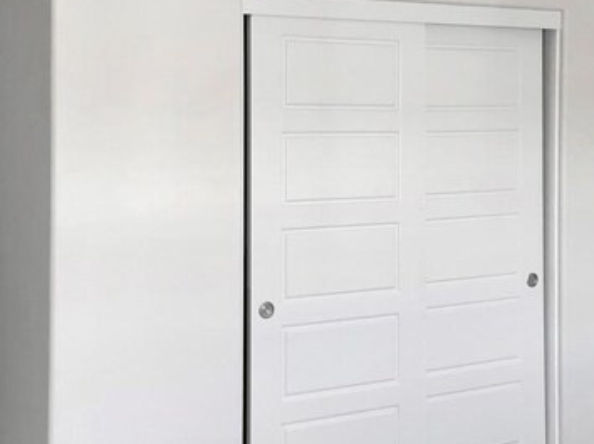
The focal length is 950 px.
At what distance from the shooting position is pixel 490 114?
3865 millimetres

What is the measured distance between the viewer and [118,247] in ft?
9.93

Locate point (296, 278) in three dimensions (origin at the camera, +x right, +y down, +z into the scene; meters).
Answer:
(0.00, 0.20, 3.40)

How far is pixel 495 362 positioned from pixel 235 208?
1393mm

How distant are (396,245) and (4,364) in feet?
5.23

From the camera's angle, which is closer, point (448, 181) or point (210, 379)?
point (210, 379)

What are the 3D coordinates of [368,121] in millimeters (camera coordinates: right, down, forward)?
(262, -368, 3517)

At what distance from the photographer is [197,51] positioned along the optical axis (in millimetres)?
3144

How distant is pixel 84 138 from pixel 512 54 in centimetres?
184

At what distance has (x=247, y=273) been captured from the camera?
332 centimetres

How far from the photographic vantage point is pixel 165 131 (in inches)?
122

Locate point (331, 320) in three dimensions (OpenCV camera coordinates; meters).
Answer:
(0.13, 0.36, 3.48)

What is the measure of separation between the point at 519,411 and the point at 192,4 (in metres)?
2.15

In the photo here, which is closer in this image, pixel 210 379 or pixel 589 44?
pixel 210 379

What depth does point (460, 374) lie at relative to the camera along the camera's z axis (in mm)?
3835

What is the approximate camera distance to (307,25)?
3386 millimetres

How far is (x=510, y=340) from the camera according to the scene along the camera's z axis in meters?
3.95

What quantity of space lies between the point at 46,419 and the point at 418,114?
1.73 metres

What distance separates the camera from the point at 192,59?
3135 millimetres

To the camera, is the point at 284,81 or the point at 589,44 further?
the point at 589,44

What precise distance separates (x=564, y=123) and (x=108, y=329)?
207 cm
